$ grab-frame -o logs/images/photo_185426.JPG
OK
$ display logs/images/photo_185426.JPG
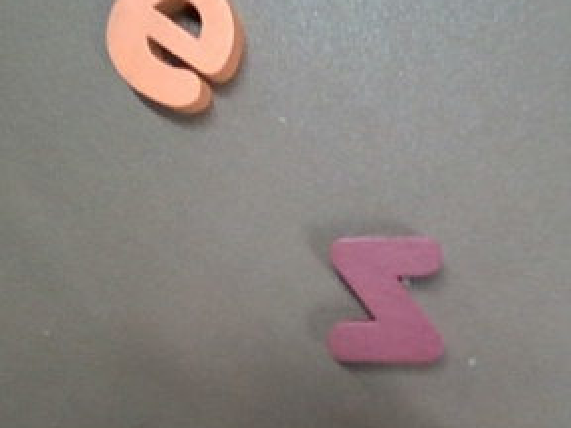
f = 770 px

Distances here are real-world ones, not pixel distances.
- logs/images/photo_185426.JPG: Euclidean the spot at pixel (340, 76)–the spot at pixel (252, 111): 19 millimeters
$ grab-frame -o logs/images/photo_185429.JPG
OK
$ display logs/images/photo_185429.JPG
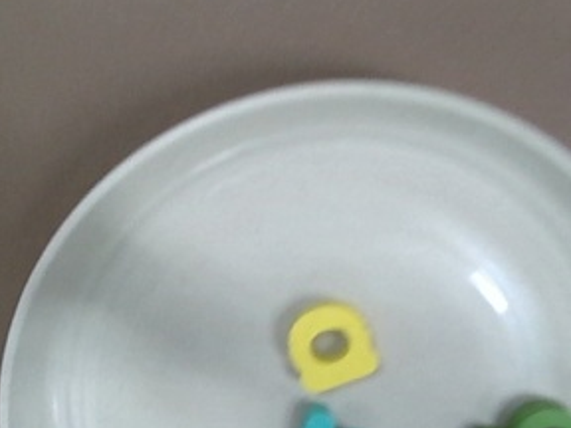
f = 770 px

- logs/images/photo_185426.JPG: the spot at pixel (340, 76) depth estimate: 157 millimeters
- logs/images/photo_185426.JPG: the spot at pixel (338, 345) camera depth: 148 millimeters
